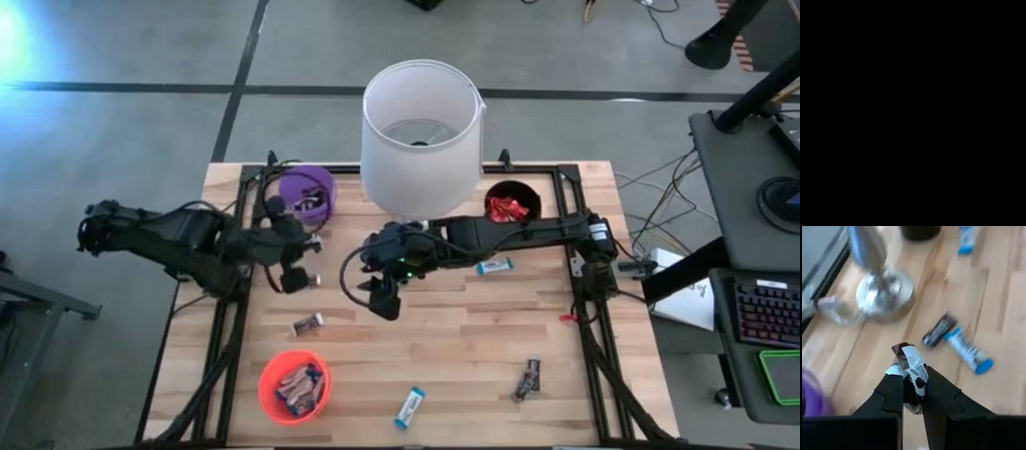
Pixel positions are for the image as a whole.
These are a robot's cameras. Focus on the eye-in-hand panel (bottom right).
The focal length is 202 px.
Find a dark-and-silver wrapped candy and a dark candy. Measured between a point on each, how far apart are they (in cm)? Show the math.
Dark-and-silver wrapped candy: pixel (909, 359), depth ~ 10.1 cm
Dark candy: pixel (940, 328), depth ~ 37.8 cm
Difference in the image plane ~ 8.5 cm
Depth difference = 37.8 - 10.1 = 27.7 cm
Distance = sqrt(difference in the image plane**2 + depth difference**2) = sqrt(8.5**2 + 27.7**2) = 29.0 cm
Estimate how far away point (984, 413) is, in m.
0.060
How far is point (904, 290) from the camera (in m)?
0.410
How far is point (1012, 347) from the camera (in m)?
0.349
